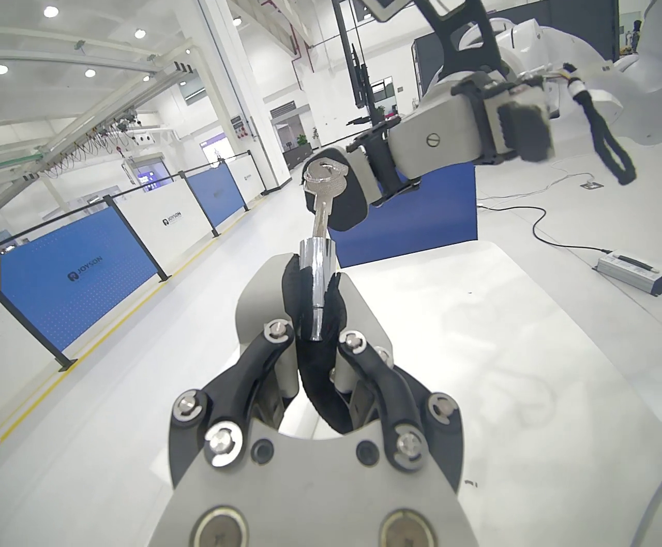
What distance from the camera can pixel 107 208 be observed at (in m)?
2.776

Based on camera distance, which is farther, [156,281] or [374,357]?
[156,281]

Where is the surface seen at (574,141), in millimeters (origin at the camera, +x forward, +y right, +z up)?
(2697, 3090, 1632)

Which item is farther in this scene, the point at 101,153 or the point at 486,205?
the point at 101,153

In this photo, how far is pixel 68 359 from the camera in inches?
84.53

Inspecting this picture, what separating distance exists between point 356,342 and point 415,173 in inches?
5.40

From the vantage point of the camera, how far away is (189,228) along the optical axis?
12.830ft

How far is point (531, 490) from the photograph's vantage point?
0.697ft

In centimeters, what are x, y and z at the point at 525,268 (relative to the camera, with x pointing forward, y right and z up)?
(132.3, 115.6, 5.1)

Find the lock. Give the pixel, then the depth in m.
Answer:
[316, 280], 0.121 m

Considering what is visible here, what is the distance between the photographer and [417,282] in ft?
1.814

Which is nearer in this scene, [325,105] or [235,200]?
[235,200]

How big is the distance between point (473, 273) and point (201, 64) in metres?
6.046

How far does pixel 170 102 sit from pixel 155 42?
124.0 cm

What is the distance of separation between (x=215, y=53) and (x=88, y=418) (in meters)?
5.758

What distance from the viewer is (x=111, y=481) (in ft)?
3.379

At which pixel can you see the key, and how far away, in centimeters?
[323,187], 15.4 centimeters

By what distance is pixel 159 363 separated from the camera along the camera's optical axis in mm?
1710

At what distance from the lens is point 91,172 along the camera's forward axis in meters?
4.513
